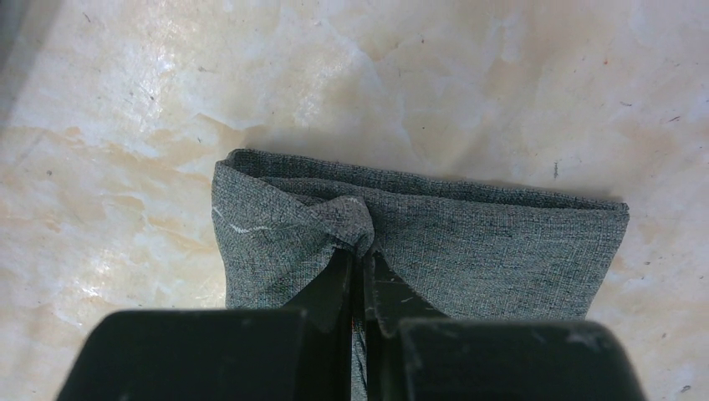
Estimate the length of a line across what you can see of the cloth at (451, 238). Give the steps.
Real size ≈ 16.9 cm
Opposite edges: (215, 227), (618, 246)
Size in the image = sqrt((618 - 215)^2 + (246 - 227)^2) = 403 px
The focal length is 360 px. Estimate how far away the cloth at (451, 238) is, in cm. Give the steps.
Distance from the camera = focal length * real size / size in the image = 360 * 16.9 / 403 = 15.1 cm
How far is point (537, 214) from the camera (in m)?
0.15
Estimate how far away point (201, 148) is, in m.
0.15
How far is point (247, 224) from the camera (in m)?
0.14
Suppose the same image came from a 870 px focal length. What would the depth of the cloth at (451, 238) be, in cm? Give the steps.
Distance from the camera = focal length * real size / size in the image = 870 * 16.9 / 403 = 36.5 cm
